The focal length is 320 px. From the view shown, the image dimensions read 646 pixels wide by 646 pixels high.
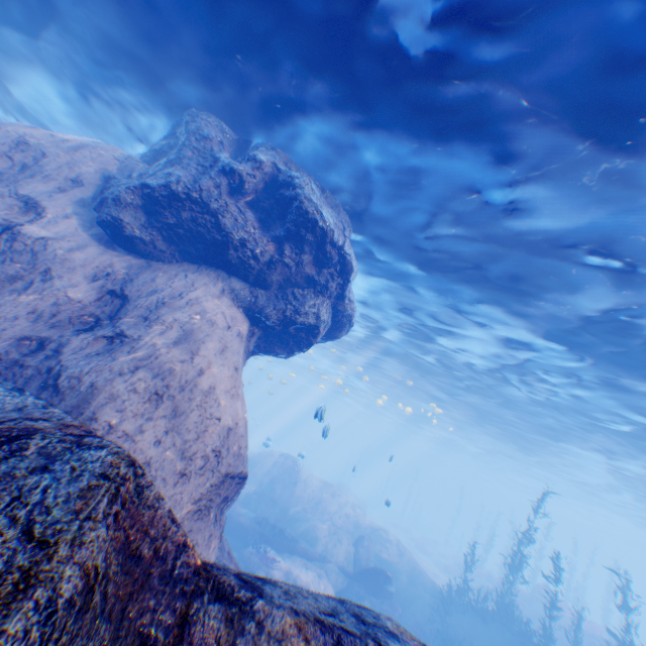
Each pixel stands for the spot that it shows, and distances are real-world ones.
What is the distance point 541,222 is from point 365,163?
439 cm

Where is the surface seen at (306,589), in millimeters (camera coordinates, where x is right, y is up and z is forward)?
(-158, -2539, 3072)

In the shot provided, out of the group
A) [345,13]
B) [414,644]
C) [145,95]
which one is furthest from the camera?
[145,95]

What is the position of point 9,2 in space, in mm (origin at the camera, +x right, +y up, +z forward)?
(-8437, 8627, 8695)

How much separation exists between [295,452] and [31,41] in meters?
68.2

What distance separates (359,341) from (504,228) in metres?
14.6

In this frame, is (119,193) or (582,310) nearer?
(119,193)

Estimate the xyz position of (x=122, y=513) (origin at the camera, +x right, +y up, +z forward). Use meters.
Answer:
(-1.24, -1.18, 2.00)

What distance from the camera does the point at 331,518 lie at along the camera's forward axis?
21469mm

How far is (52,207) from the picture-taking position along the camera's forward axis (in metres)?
7.14

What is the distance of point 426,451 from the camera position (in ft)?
255

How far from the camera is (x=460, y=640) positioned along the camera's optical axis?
14.5 m

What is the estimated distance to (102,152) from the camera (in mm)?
8641

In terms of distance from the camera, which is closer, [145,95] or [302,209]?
[302,209]

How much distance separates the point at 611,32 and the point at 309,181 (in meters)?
5.62

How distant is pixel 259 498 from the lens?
782 inches

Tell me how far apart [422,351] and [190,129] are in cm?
1511

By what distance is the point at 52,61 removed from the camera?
10.1 metres

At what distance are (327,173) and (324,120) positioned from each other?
5.22 ft

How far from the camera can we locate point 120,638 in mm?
1739

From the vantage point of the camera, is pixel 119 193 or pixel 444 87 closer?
pixel 444 87

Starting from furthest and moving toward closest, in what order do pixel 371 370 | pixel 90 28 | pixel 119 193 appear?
pixel 371 370 > pixel 90 28 > pixel 119 193

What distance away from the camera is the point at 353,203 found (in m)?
9.77
